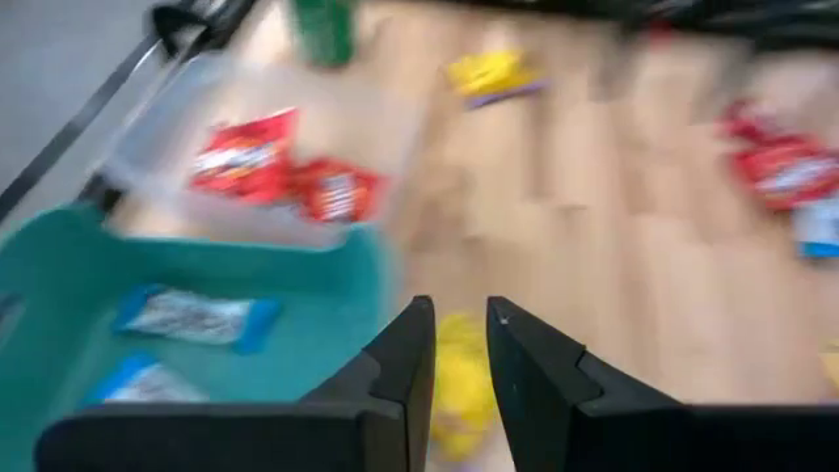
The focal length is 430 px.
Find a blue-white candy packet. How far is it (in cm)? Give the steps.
Position in the image: (164, 312)
Edge pixels: (119, 308), (268, 328)
Size in the image = sqrt((268 - 119)^2 + (328 - 308)^2) = 150 px
Actual size: about 9.6 cm
Depth = focal length * actual size / size in the image = 430 * 9.6 / 150 = 27.5 cm
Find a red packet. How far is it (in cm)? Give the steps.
Position in the image: (243, 163)
Edge pixels: (204, 149), (290, 158)
Size in the image = sqrt((290 - 204)^2 + (158 - 149)^2) = 86 px
Actual size: about 6.4 cm
Depth = focal length * actual size / size in the image = 430 * 6.4 / 86 = 32.0 cm
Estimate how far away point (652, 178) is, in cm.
36.8
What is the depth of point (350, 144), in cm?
36.6
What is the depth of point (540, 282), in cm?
30.7
